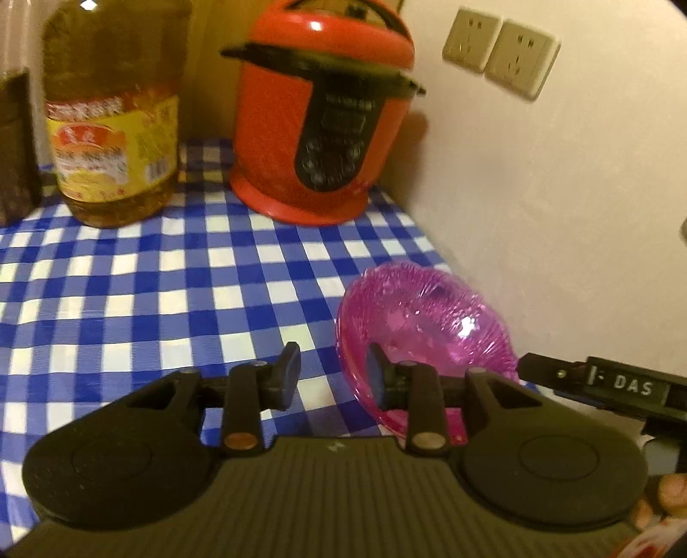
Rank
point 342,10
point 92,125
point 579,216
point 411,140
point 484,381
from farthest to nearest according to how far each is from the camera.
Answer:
point 411,140 > point 342,10 > point 579,216 > point 92,125 > point 484,381

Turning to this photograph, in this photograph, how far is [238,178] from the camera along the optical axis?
0.410m

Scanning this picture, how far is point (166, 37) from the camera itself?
217 millimetres

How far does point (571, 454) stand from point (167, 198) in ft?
1.397

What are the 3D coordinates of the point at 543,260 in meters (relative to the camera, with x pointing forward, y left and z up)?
(0.307, -0.237, 0.013)

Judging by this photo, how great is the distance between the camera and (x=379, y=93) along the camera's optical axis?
28.6 centimetres

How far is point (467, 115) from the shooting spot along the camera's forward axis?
1.200 ft

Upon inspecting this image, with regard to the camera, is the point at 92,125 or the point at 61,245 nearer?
the point at 92,125

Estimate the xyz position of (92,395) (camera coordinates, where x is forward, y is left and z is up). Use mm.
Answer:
(186, 193, -99)

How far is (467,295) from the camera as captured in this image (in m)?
0.313

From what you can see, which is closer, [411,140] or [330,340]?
[330,340]

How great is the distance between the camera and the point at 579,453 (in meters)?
0.045

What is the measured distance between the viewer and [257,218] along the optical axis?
15.36 inches

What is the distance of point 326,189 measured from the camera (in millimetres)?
358

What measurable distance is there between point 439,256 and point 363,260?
121mm

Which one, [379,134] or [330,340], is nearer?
[330,340]

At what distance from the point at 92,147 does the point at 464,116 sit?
44.5 cm

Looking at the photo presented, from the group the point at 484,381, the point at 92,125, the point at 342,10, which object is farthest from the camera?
the point at 342,10

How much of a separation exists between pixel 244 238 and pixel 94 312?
0.189 m

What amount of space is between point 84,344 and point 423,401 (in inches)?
10.97

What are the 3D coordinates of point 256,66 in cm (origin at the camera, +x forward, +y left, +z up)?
(27.8, 8.2, 21.5)

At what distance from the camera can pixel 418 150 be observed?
0.458 meters

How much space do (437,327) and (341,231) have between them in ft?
0.587
